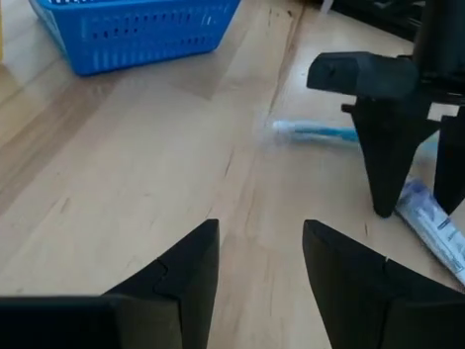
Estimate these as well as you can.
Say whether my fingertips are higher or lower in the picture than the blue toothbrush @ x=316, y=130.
In the picture, the fingertips appear lower than the blue toothbrush @ x=316, y=130.
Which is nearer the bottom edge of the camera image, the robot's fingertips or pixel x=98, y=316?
Pixel x=98, y=316 is nearer the bottom of the camera image than the robot's fingertips.
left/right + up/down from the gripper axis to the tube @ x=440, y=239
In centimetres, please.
The alignment correction needed for the tube @ x=440, y=239 in gripper coordinates is 12.6 centimetres to the right and 5.3 centimetres down.
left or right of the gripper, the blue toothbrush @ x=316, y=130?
To grasp the blue toothbrush @ x=316, y=130, the jaws have to slide right.
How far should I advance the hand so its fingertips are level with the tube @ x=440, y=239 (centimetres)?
In the pointing direction, the distance still to close between the jaws and the tube @ x=440, y=239 is 8.8 centimetres.
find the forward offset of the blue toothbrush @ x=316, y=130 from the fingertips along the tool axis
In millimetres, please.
The gripper's remaining advance to be level with the blue toothbrush @ x=316, y=130 is 156 millimetres.
